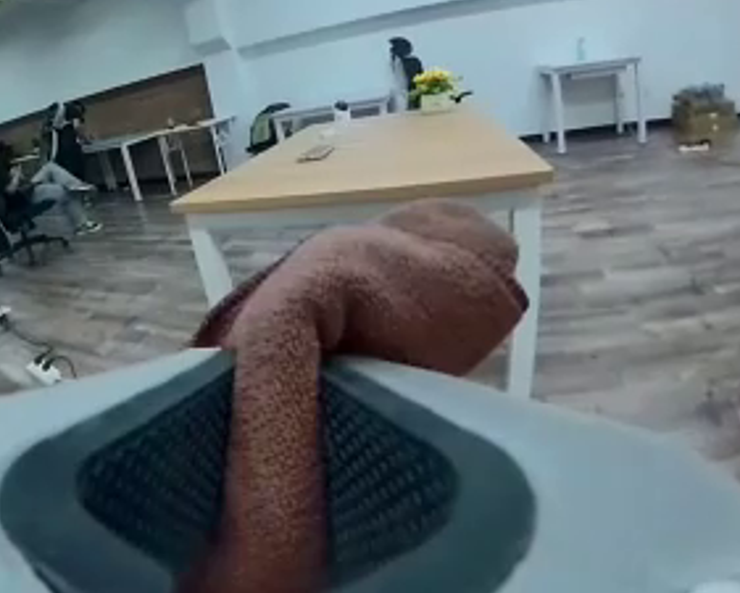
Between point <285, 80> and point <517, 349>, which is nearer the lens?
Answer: point <517, 349>
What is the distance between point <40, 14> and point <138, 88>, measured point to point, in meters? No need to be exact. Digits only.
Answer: 2.0
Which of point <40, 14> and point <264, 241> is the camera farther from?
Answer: point <40, 14>
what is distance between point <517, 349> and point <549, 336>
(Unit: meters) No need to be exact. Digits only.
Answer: 0.6
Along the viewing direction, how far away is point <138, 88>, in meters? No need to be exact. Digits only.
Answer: 3.7
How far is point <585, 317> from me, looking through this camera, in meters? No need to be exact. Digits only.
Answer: 1.5
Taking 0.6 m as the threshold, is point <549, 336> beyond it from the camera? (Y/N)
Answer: Y
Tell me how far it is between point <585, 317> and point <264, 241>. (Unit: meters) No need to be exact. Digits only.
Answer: 1.8
